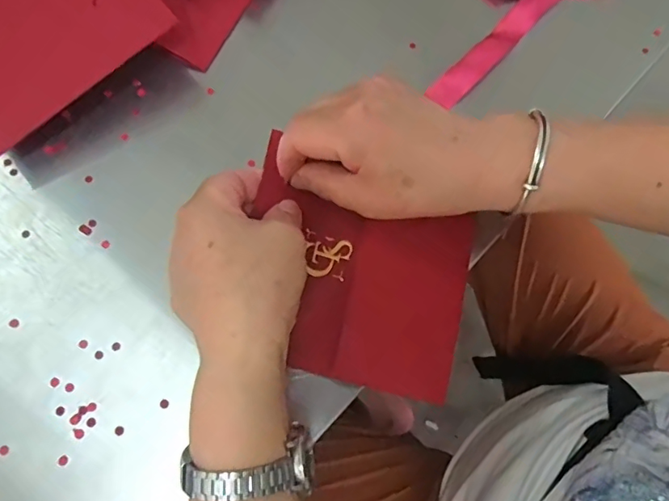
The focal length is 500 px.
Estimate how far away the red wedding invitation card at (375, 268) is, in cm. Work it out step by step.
Edges: (250, 212), (467, 267)
Real size ~ 13.4 cm
Size in the image = sqrt((467 - 250)**2 + (267 - 212)**2) = 224 px
Distance = focal length * real size / size in the image = 500 * 13.4 / 224 = 29.9 cm
